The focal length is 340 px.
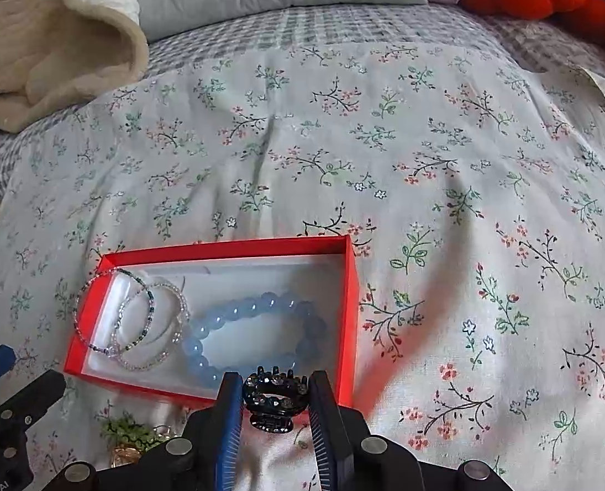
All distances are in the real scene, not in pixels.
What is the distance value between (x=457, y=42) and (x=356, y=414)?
47.8 centimetres

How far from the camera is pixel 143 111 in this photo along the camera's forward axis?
415mm

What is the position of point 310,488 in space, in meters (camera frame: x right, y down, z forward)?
(0.007, 0.133, 0.154)

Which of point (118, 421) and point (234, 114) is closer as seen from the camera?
point (118, 421)

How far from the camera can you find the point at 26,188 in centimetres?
47.1

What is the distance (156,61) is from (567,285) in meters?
0.629

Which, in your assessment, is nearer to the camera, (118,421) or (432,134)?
(118,421)

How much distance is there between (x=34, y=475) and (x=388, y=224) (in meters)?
0.360

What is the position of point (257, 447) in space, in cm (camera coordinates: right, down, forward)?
(-2.4, 11.1, 16.3)

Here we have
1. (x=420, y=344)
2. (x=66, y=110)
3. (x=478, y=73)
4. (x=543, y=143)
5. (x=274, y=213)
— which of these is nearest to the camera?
(x=420, y=344)

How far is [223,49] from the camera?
1.433 feet

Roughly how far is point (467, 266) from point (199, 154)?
30.5 centimetres

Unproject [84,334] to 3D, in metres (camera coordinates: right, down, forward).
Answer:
(-0.147, 0.056, 0.190)

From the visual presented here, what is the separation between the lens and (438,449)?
155mm

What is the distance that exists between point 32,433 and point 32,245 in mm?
237

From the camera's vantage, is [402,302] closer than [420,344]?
No

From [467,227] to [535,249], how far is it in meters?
0.060

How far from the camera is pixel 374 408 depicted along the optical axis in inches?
6.65

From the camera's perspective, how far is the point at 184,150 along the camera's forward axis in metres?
0.386

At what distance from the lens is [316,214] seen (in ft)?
0.857

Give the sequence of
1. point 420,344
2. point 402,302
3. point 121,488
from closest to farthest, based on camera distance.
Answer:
1. point 121,488
2. point 420,344
3. point 402,302

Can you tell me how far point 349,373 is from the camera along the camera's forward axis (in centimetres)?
16.2

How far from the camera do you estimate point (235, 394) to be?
0.099m
